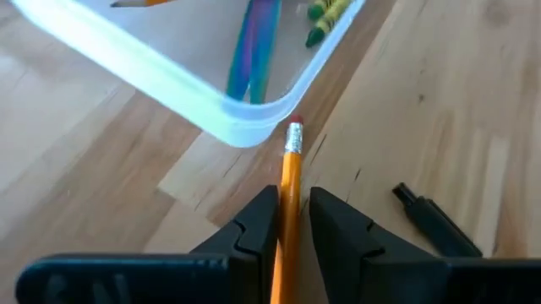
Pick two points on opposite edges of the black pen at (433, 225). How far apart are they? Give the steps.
True size ~ 1.0 cm
Opposite edges: (424, 235), (446, 214)
Apparent size = sqrt((446 - 424)**2 + (235 - 214)**2) = 30 px
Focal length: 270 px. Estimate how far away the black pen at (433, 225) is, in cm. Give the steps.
Distance from the camera = focal length * true size / apparent size = 270 * 1.0 / 30 = 9.0 cm
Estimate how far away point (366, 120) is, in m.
0.11
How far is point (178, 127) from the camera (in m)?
0.10
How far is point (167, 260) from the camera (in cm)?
3.5
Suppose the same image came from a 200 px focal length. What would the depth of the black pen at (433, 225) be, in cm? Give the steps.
Distance from the camera = focal length * true size / apparent size = 200 * 1.0 / 30 = 6.7 cm
